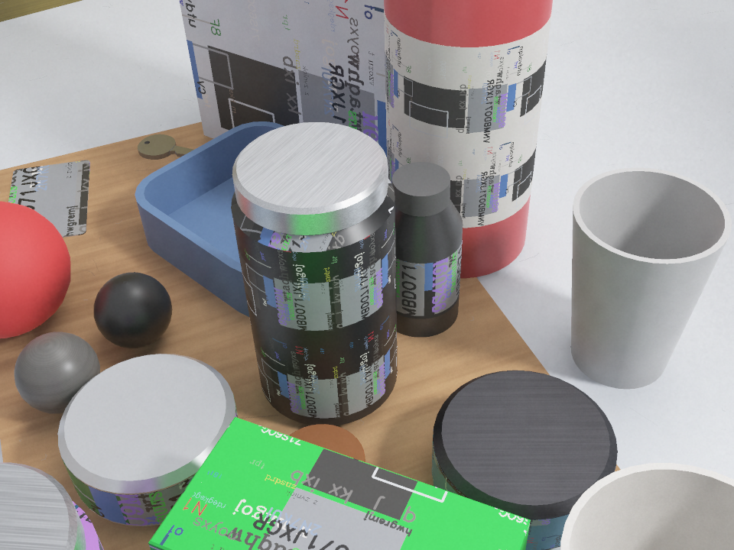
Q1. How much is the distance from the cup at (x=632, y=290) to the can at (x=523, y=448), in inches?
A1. about 3.6 in

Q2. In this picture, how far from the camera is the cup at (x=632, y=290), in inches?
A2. about 16.6 in

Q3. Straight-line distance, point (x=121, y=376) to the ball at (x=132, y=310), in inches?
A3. about 1.8 in

